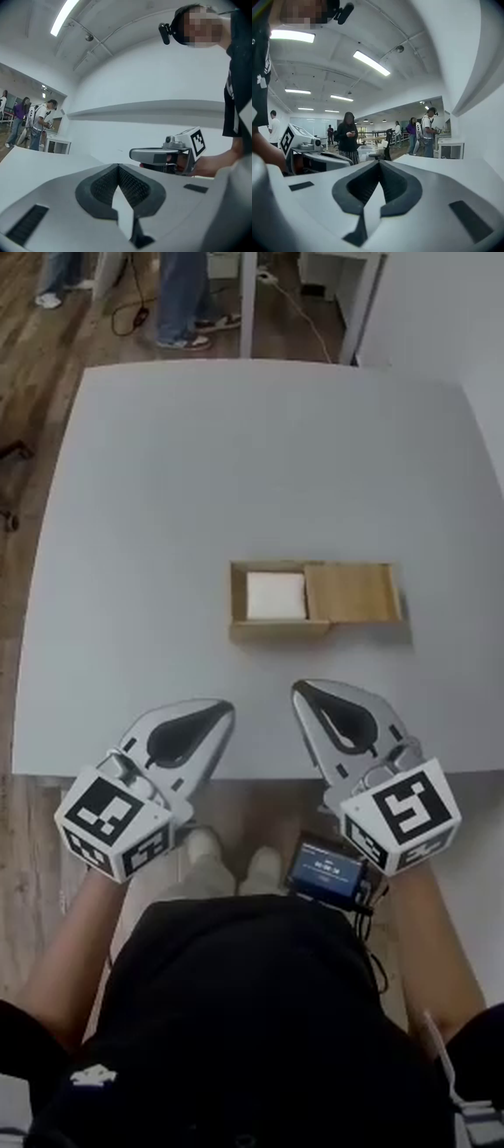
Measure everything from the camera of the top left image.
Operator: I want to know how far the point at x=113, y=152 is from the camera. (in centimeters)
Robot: roughly 87.5 cm
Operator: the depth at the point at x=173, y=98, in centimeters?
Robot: roughly 53.0 cm
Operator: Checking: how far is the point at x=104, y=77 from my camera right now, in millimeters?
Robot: roughly 1228 mm
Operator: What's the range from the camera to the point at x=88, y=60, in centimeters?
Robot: roughly 163.6 cm
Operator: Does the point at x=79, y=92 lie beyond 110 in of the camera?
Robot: nope
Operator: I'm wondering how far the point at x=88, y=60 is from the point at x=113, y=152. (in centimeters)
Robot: roughly 261.4 cm
